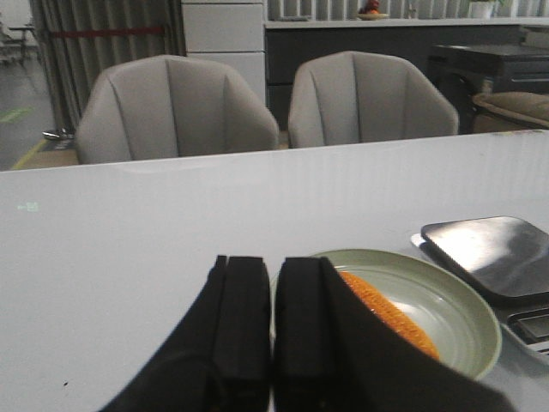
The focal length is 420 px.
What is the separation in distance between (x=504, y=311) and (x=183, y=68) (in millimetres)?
967

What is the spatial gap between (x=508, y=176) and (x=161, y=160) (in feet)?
2.118

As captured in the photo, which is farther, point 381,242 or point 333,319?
point 381,242

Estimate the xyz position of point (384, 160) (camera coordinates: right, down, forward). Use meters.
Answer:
(0.217, -0.053, 0.836)

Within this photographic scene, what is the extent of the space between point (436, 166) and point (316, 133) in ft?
1.430

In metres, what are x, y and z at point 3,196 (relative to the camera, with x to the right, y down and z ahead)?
(-0.438, 0.016, 0.685)

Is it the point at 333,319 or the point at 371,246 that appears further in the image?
the point at 371,246

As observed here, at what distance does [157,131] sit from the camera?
1.100 m

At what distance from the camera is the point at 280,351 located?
0.261 feet

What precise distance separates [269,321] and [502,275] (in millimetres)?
383

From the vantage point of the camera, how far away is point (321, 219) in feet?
1.960

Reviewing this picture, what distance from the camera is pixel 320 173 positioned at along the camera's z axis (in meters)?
0.770

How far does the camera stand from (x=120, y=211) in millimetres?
631

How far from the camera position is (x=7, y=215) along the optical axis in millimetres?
623

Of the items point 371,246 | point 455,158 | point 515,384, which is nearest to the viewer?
point 515,384

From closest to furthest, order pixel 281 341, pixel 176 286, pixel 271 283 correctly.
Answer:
pixel 281 341
pixel 271 283
pixel 176 286

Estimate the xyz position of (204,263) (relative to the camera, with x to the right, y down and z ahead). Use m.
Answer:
(-0.083, 0.090, 0.494)

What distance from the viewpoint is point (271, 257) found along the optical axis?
503 mm

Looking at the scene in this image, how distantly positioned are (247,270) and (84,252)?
0.483 metres

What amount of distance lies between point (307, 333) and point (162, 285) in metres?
0.403

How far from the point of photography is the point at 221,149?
112.9cm

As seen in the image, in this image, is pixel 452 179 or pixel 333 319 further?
pixel 452 179

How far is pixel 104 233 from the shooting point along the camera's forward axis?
1.866ft
